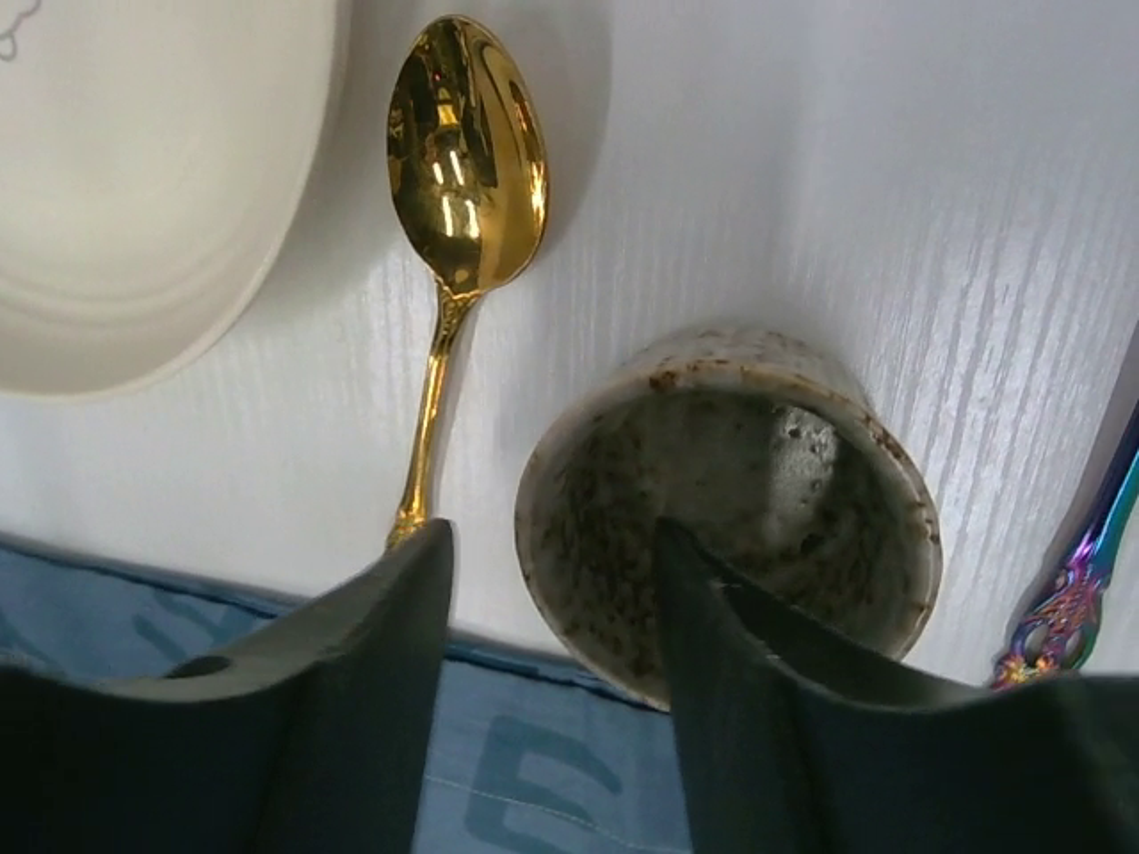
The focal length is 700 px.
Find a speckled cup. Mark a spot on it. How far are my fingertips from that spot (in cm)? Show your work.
Where the fingertips would meet: at (551, 527), depth ≈ 14.9 cm
Speckled cup: at (766, 472), depth ≈ 13.7 cm
Forward = object depth - fingertip depth = 13.7 - 14.9 = -1.2 cm
Right of the fingertips ≈ 4.2 cm
Down from the fingertips ≈ -1.2 cm
Distance = √(forward² + right² + down²) = √((-1.2)² + 4.2² + (-1.2)²) = 4.5 cm
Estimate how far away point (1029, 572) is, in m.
0.143
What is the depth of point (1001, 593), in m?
0.146
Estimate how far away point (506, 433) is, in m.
0.163
